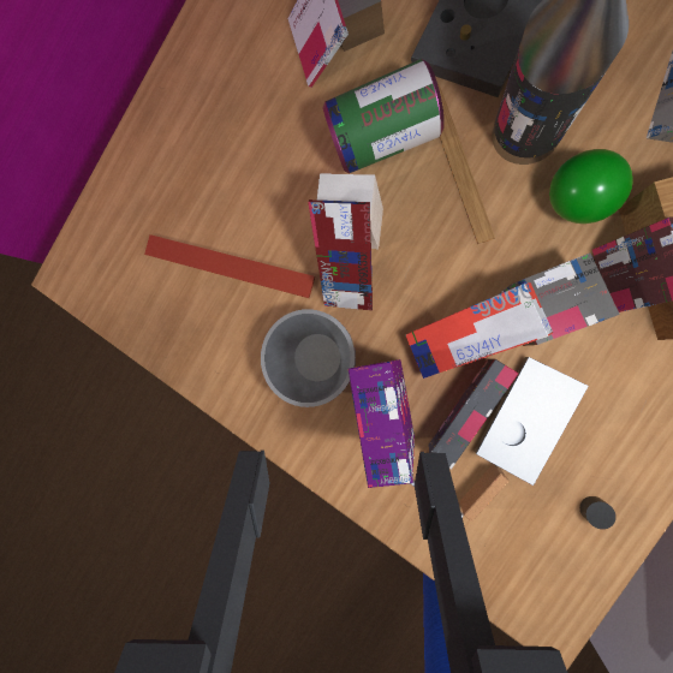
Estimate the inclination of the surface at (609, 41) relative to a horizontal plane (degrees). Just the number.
61

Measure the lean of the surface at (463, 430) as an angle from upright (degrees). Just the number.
90

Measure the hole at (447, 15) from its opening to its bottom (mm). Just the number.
12

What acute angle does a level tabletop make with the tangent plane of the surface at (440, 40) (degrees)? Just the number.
0

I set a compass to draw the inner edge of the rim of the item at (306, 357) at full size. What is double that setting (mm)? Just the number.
93

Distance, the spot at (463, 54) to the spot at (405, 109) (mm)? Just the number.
115

